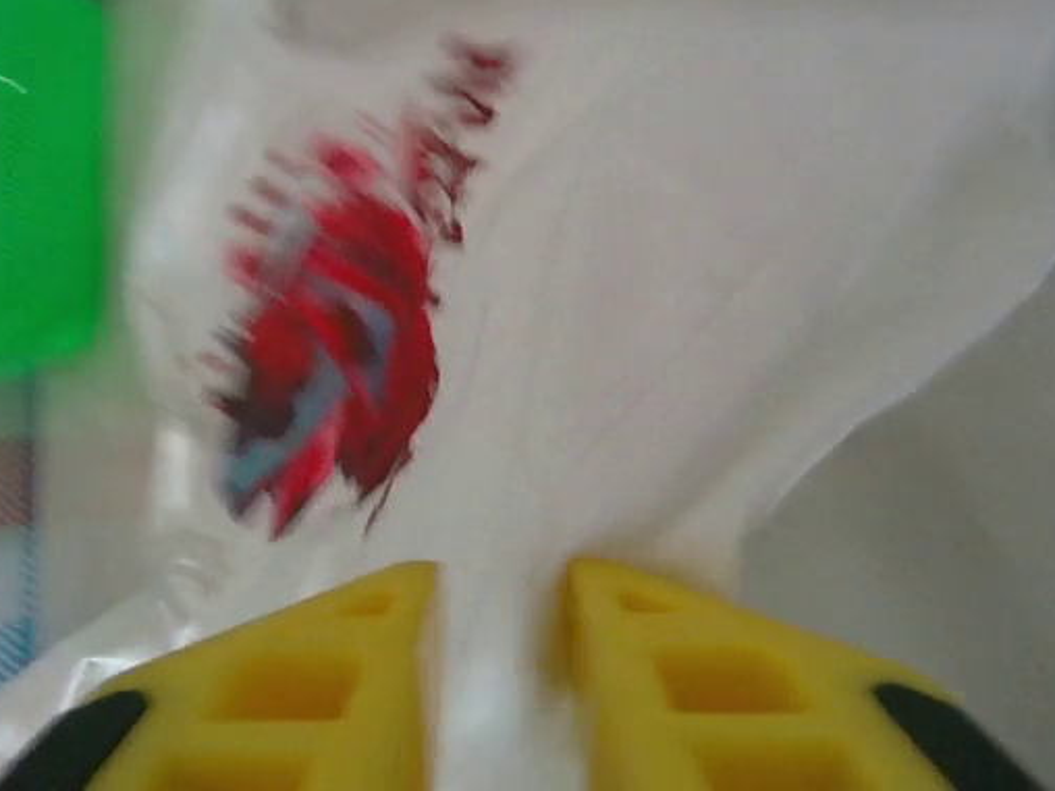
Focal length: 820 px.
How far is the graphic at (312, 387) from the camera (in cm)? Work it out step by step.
Real size ≈ 22.0 cm
Edge pixels: (277, 535), (377, 122)
Size in the image = sqrt((377 - 277)^2 + (535 - 122)^2) = 425 px
Depth = focal length * real size / size in the image = 820 * 22.0 / 425 = 42.4 cm
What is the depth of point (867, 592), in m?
0.21
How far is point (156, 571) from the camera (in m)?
0.53
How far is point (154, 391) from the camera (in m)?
0.56
